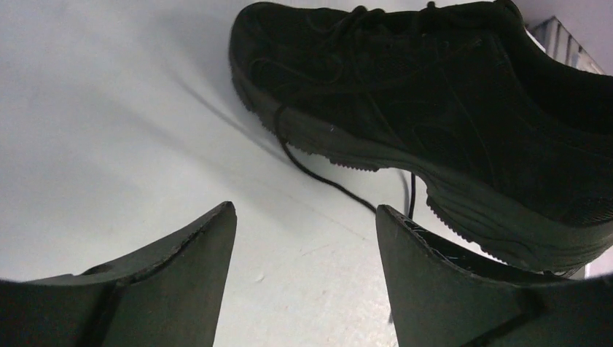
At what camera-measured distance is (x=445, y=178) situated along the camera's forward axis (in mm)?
185

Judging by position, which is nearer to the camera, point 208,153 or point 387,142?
point 387,142

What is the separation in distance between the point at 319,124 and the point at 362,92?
0.034 metres

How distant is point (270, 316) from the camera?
22.0 cm

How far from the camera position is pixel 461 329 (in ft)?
0.220

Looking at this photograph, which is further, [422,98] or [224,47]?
[224,47]

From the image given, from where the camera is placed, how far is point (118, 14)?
8.84 inches

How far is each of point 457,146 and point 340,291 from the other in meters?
0.143

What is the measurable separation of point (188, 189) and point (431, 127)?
0.531 feet

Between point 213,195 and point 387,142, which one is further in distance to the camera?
point 213,195

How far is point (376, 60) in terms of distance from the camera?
0.604 ft

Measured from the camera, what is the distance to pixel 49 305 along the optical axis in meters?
0.047

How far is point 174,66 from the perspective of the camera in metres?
0.233

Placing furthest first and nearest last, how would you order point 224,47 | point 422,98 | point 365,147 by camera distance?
point 224,47
point 365,147
point 422,98

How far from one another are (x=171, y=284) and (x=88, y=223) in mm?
143

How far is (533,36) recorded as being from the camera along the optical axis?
1.699ft

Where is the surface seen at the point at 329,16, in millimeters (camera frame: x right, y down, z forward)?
(15, -102, 203)

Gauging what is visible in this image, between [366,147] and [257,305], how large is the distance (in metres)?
0.132

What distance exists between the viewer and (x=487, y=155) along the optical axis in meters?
0.166

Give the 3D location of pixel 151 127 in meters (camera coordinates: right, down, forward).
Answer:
(-0.107, -0.031, 0.216)

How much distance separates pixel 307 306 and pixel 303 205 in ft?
0.248

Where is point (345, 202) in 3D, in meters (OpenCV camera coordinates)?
(0.034, 0.025, 0.268)

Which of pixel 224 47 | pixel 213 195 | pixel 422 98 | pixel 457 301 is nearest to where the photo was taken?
pixel 457 301
